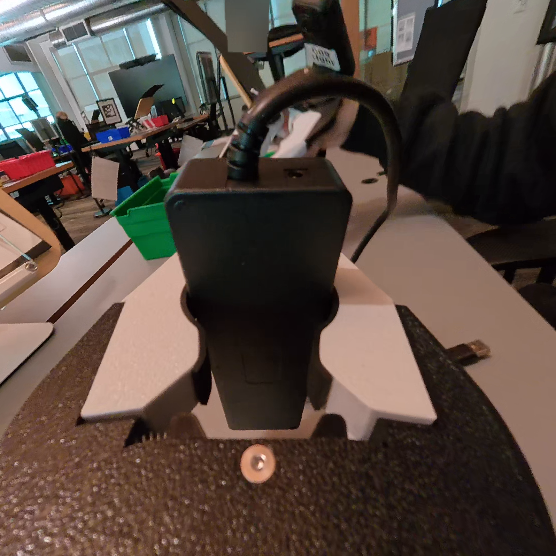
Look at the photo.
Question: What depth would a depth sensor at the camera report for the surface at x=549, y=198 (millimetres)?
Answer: 367 millimeters

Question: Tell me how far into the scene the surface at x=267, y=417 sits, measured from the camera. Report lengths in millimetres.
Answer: 140 millimeters

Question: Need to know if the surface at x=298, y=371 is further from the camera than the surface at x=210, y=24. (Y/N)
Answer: N

